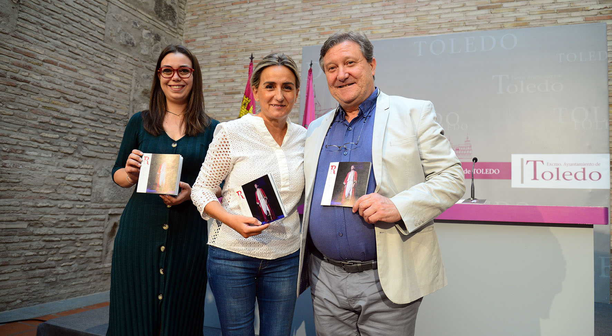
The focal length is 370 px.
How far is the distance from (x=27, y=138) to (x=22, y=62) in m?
0.83

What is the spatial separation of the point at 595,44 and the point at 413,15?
2.39m

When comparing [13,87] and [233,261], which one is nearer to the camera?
[233,261]

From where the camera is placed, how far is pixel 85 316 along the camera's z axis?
135 inches

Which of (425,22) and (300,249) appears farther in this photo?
(425,22)

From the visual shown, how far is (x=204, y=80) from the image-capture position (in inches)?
268

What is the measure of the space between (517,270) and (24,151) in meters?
4.85

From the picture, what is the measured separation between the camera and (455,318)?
2.16m

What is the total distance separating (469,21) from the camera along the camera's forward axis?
541cm

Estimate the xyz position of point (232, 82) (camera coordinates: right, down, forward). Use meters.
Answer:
(-1.33, -1.55, 6.64)

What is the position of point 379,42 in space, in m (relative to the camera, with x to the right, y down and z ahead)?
(1.10, -1.89, 5.54)

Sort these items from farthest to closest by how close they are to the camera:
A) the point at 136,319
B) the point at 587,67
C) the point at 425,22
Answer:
1. the point at 425,22
2. the point at 587,67
3. the point at 136,319

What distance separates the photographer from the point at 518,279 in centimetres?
207

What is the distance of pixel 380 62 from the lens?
217 inches

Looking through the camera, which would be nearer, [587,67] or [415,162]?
[415,162]

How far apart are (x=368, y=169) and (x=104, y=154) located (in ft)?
15.5

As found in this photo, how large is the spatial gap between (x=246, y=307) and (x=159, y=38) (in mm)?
5859

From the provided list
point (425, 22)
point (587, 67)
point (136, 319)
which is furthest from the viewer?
point (425, 22)

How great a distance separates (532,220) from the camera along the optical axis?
2.02 metres

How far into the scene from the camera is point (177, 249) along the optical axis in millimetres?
1823

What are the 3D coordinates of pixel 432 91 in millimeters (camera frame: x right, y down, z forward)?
(1796, -1077, 5199)

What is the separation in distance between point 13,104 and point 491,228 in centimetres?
477

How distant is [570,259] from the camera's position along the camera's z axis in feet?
6.50
